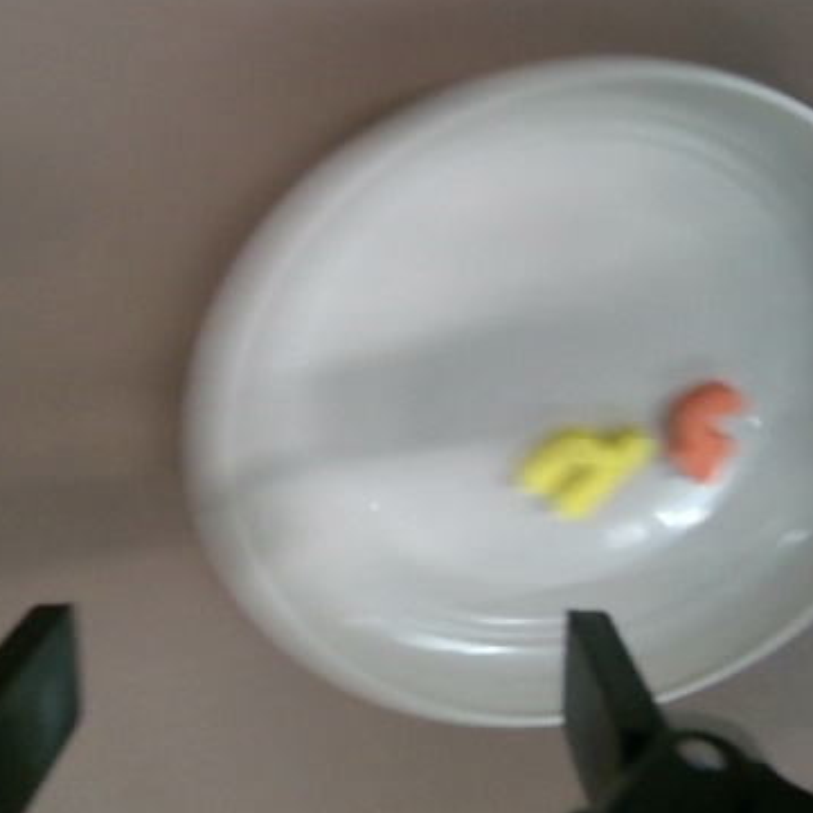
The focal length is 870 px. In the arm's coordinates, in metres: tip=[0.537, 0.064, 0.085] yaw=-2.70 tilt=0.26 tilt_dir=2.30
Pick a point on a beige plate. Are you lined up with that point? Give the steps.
Beige plate: pixel (336, 361)
Spot straight below the gripper: (320, 421)
Error right in the image ≈ 0.005 m
Error up in the image ≈ 0.018 m
Image right, in the arm's axes = (cos(yaw), sin(yaw)) = (cos(-2.70), sin(-2.70)) = (-0.904, -0.427)
Image up, in the arm's axes = (-sin(yaw), cos(yaw)) = (0.427, -0.904)
Move = error right × image right + error up × image up = 0.005 × (-0.904, -0.427) + 0.018 × (0.427, -0.904) = (0.003, -0.018) m
Target = tip + move = (0.537, 0.064) + (0.003, -0.018) = (0.540, 0.046) m
Length of the move = √(0.003² + (-0.018)²) = 0.018 m
Lined up (within 0.02 m)? 0.018 < 0.02, so yes
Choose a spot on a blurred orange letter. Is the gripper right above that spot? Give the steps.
Blurred orange letter: pixel (703, 429)
Spot straight below the gripper: (320, 421)
Error right in the image ≈ 0.108 m
Error up in the image ≈ -0.005 m
Image right, in the arm's axes = (cos(yaw), sin(yaw)) = (cos(-2.70), sin(-2.70)) = (-0.904, -0.427)
Image up, in the arm's axes = (-sin(yaw), cos(yaw)) = (0.427, -0.904)
Move = error right × image right + error up × image up = 0.108 × (-0.904, -0.427) + (-0.005) × (0.427, -0.904) = (-0.100, -0.042) m
Target = tip + move = (0.537, 0.064) + (-0.100, -0.042) = (0.437, 0.022) m
Length of the move = √((-0.100)² + (-0.042)²) = 0.108 m
Lined up (within 0.02 m)? 0.108 ≥ 0.02, so no
